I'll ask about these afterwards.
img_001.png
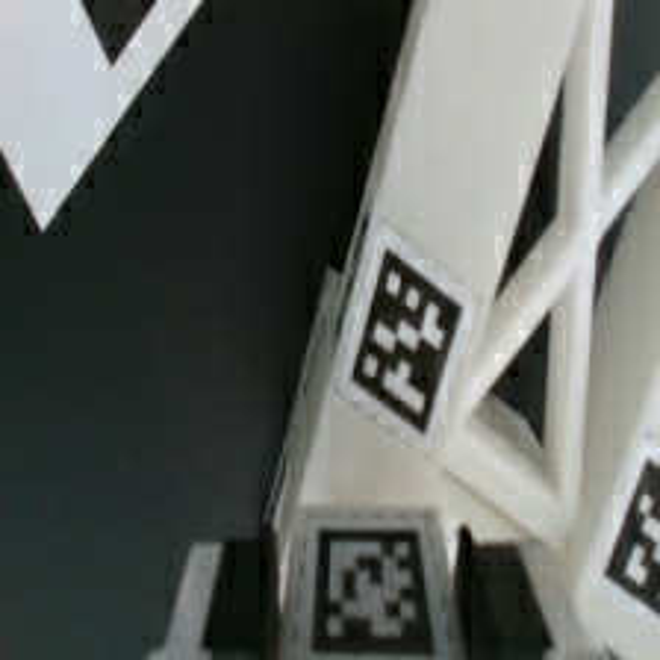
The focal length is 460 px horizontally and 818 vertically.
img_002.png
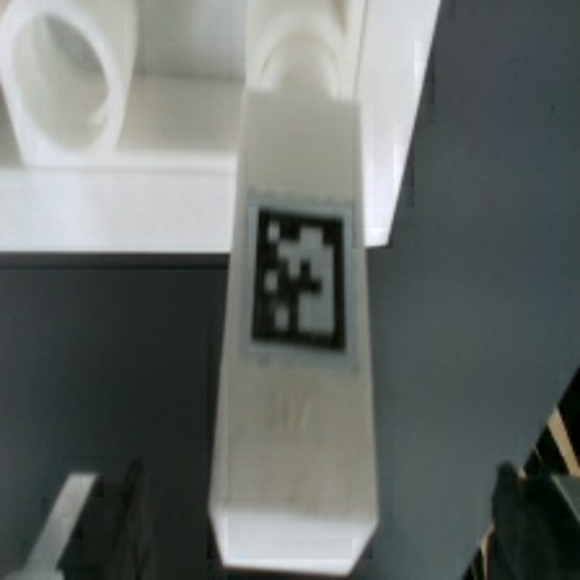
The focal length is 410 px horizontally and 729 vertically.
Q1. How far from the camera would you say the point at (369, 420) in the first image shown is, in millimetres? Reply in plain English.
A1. It's 113 millimeters away.

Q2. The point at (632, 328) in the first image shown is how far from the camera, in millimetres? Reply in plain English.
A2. Somewhere near 122 millimeters.

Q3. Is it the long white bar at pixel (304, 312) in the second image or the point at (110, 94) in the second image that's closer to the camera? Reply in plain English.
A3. The long white bar at pixel (304, 312) in the second image sits closer.

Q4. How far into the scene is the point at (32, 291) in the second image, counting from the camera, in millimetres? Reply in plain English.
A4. 187 millimeters or so.

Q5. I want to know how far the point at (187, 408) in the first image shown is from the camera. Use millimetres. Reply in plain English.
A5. That's 219 millimeters.

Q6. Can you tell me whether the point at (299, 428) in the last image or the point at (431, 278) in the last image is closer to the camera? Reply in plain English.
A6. That's the point at (299, 428) in the last image.

